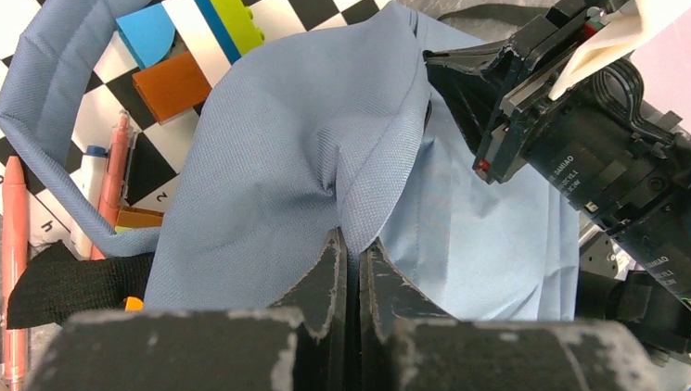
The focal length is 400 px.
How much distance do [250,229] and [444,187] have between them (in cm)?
16.3

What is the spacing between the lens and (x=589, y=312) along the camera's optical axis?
0.435 m

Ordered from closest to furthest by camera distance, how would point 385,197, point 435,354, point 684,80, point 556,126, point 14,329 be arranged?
point 435,354
point 385,197
point 556,126
point 14,329
point 684,80

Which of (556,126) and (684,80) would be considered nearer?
(556,126)

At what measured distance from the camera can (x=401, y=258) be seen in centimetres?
27.3

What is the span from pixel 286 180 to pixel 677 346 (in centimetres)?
40.3

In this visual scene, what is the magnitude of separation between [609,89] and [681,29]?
503 mm

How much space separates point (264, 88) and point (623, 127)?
0.518 ft

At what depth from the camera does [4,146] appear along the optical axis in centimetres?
24.7

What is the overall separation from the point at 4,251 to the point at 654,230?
0.345 meters

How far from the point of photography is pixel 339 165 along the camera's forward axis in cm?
13.9

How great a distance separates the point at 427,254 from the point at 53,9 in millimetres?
272

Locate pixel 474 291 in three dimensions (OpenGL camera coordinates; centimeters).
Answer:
(10.3, -7.7, -31.8)

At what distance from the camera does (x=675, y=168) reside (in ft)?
0.524

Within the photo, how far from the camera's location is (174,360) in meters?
0.032

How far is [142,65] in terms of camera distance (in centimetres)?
25.2

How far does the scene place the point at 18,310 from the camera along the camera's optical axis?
0.779ft

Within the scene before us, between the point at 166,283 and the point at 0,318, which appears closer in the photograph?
the point at 166,283

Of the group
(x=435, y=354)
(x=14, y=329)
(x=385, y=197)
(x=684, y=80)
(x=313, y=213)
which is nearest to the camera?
(x=435, y=354)

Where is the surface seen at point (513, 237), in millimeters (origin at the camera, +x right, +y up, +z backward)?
(141, -35, -331)

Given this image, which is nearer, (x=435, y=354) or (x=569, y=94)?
(x=435, y=354)

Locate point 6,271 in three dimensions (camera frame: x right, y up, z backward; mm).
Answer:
(-202, -46, -246)

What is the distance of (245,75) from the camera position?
179 millimetres
